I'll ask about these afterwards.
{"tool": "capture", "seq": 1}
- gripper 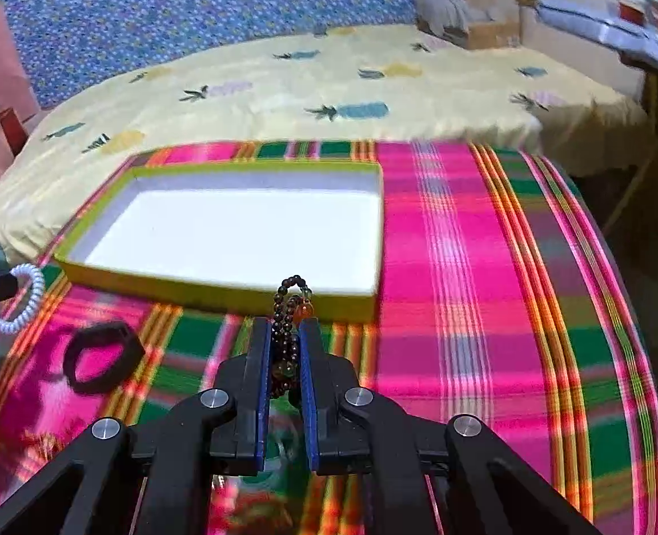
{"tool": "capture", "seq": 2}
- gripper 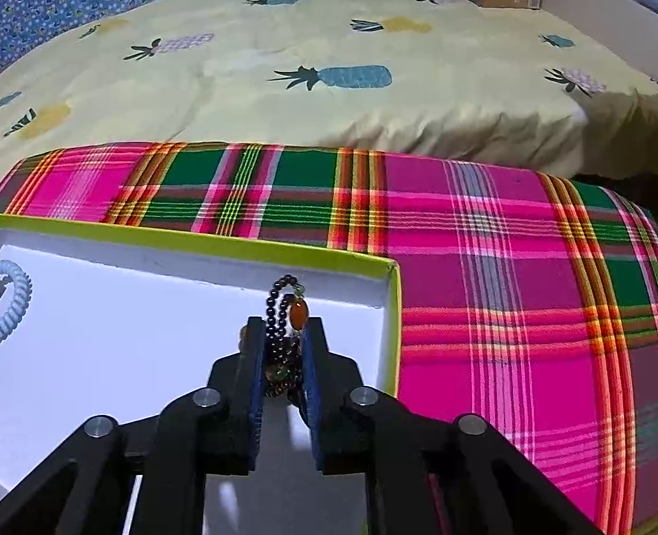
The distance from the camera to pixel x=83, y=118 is 0.416 meters.
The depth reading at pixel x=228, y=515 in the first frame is 0.148 meters.
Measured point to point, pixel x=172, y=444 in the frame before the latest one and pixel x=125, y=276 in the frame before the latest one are 0.217 meters apart.
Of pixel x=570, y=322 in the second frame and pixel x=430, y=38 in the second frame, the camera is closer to pixel x=570, y=322 in the second frame.
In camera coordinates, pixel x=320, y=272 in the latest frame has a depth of 0.145 meters.
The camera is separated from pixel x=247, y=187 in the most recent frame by 0.202 meters.
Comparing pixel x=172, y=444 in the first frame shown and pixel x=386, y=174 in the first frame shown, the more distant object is pixel x=386, y=174 in the first frame shown.
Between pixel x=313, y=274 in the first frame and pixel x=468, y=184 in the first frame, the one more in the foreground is pixel x=313, y=274 in the first frame.
